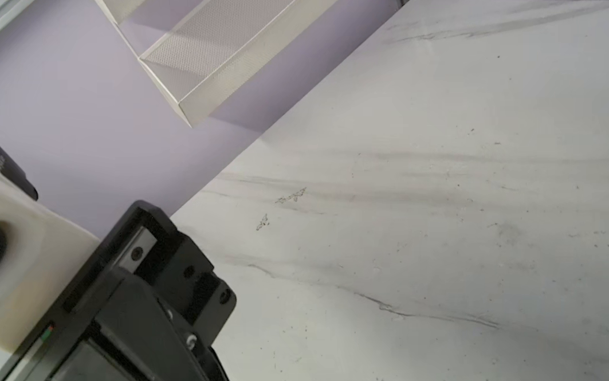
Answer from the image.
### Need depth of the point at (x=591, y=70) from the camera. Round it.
51 centimeters.

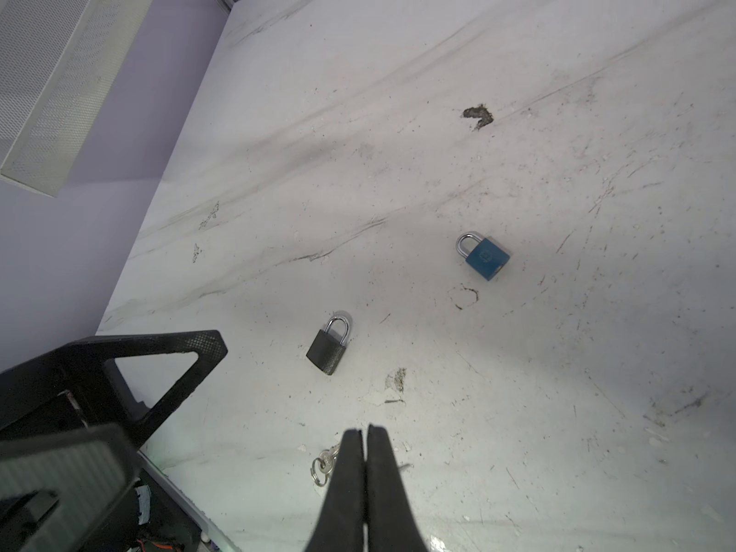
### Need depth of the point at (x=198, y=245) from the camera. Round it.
44 centimeters.

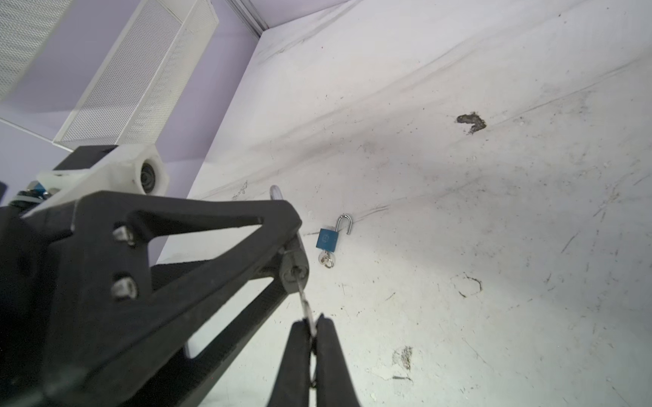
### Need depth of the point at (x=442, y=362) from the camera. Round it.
24 centimeters.

